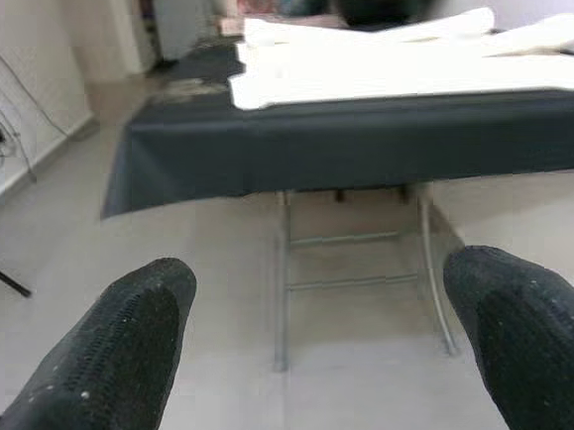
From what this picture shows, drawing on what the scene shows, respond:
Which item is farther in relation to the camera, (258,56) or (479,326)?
(258,56)

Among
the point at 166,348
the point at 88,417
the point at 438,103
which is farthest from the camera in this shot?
the point at 438,103

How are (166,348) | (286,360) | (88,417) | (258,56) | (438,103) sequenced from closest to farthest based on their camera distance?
(88,417) < (166,348) < (438,103) < (258,56) < (286,360)

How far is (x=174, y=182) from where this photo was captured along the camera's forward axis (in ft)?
1.763

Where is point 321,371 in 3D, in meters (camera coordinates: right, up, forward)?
(0.087, -0.394, 1.007)

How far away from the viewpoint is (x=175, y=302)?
0.088 metres

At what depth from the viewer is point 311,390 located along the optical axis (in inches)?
37.74

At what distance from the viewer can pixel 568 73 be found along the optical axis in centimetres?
57.0

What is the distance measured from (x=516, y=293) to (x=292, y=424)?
93.7 centimetres

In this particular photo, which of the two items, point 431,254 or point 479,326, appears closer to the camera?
point 479,326

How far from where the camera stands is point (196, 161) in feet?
1.734

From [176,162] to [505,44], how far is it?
0.509 meters

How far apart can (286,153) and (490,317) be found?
46.7 centimetres

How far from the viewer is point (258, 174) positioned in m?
0.543

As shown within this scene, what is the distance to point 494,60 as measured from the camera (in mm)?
598

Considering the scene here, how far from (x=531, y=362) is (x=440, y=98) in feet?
1.830

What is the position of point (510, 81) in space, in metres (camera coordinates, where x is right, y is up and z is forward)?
(0.329, 0.197, 0.588)

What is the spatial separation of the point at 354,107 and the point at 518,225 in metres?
0.653

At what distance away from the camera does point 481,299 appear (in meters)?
0.081

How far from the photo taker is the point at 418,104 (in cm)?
54.7

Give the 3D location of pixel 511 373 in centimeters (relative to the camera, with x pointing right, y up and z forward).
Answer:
(4.2, -2.9, 7.3)

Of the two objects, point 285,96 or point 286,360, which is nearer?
point 285,96
